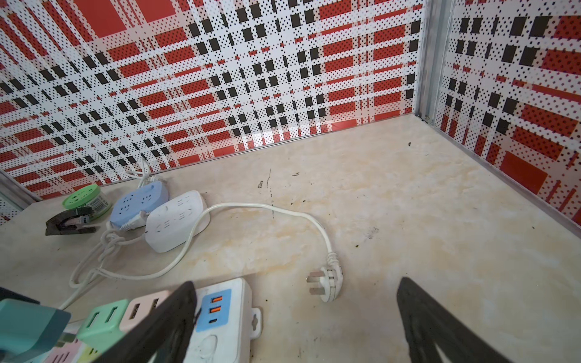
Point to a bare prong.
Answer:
(66, 337)

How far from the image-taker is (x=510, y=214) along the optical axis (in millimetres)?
251

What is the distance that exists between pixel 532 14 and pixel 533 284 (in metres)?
0.329

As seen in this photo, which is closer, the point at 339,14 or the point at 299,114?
the point at 339,14

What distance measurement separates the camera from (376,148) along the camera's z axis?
1.386ft

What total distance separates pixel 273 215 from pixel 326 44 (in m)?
0.386

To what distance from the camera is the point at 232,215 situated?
0.365 m

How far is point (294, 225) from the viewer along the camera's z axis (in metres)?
0.316

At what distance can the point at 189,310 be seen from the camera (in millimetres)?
90

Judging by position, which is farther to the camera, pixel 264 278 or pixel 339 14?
pixel 339 14

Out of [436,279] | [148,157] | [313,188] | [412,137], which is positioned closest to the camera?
[436,279]

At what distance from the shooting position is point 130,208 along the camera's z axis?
0.404 m

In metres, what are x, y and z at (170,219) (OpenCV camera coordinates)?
(-0.211, 0.068, 0.347)

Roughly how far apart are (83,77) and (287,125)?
500 millimetres

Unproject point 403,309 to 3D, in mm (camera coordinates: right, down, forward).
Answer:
(48, 55, 90)

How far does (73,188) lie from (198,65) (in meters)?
0.585

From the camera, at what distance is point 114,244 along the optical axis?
0.348 m

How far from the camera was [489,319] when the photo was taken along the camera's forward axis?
0.182m
